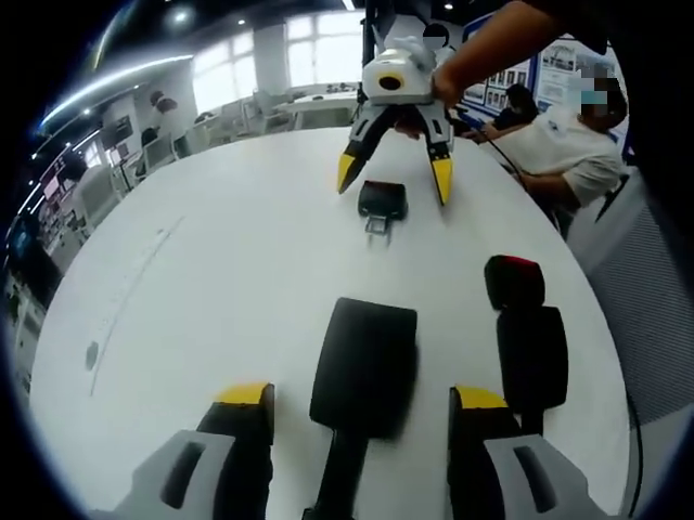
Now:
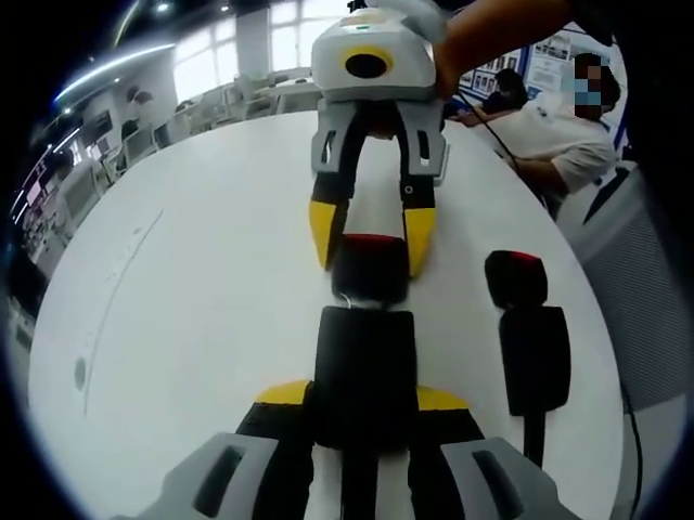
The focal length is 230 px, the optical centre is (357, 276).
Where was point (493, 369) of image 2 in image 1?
[491, 368]
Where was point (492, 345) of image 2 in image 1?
[490, 344]
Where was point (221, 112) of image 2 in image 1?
[240, 125]
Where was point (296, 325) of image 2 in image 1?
[306, 319]
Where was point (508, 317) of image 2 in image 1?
[503, 318]
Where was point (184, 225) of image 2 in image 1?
[206, 230]
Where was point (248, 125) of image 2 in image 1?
[267, 139]
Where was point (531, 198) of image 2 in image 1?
[536, 210]
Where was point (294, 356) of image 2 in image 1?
[302, 347]
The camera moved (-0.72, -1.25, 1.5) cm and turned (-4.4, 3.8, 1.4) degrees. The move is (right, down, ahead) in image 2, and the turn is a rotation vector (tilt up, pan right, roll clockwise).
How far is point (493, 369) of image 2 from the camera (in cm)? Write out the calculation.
Same point in image 1: (491, 368)
Lens distortion: too large to triangulate
Depth by eye ≈ 12.9 cm
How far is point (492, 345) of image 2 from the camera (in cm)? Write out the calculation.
Same point in image 1: (490, 344)
Lens distortion: too large to triangulate
Depth by eye ≈ 14.0 cm
